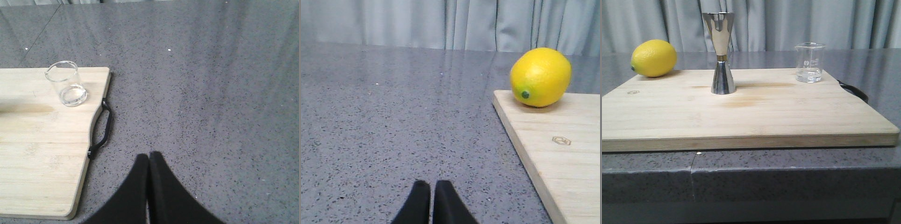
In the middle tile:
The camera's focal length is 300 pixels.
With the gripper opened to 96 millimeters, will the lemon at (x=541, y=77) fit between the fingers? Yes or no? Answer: Yes
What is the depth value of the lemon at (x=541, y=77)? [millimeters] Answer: Depth: 326 millimeters.
